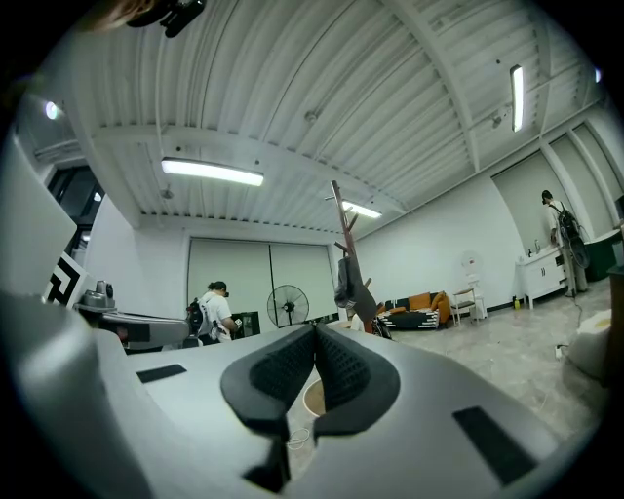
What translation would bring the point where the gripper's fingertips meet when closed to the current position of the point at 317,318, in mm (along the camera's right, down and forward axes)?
(162, 2245, 4609)

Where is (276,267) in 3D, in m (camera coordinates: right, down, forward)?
(-1.117, 0.544, 4.465)

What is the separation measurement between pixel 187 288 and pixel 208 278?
23.77 inches

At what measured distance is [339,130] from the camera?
1.89 m

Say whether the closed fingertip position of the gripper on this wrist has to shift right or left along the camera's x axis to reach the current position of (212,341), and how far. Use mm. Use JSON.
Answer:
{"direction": "left", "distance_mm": 1378}

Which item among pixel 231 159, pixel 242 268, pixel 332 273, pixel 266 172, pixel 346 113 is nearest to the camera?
pixel 346 113

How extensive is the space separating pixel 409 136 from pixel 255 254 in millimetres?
4631

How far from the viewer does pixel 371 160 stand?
8.266 feet

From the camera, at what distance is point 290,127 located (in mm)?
1756

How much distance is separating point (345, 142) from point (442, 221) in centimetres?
338.0

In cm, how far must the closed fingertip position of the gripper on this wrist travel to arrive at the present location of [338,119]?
255.6

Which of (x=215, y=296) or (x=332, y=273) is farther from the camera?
(x=332, y=273)

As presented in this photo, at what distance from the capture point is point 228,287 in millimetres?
3626

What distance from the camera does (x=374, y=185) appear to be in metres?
3.28

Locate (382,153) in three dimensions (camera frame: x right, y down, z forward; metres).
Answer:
(1.328, -1.834, 2.370)

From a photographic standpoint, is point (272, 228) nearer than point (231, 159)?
No

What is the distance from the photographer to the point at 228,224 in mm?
3736

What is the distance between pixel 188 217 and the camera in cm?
318.0

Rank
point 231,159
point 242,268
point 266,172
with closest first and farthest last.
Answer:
point 231,159 < point 266,172 < point 242,268

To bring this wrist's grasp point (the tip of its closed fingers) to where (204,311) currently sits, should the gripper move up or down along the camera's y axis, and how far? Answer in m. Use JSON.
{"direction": "down", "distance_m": 0.780}

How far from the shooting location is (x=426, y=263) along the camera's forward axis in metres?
3.67

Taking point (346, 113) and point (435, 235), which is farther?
point (435, 235)

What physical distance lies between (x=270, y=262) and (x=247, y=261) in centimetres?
70.3

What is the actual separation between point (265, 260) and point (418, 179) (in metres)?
4.82

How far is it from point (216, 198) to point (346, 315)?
5290 mm

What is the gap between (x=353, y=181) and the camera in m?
2.89

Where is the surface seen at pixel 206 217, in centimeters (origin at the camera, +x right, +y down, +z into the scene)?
(-281.2, -84.9, 338.0)
